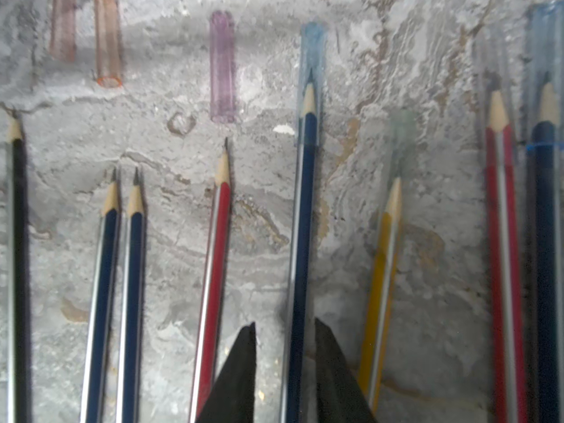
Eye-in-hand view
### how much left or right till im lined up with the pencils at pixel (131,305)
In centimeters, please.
6.7cm to the left.

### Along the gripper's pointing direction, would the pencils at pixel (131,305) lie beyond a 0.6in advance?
Yes.

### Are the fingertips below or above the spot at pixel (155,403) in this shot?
Above.

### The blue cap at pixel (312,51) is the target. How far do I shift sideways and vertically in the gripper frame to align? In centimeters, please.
0.9cm to the right, 7.4cm up.

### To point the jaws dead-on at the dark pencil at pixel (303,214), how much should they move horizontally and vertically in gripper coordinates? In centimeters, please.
0.5cm to the right, 2.5cm up.

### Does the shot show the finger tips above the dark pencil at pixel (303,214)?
No.

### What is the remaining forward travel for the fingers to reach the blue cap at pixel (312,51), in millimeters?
72mm.

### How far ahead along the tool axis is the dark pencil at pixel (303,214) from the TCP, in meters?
0.032m.

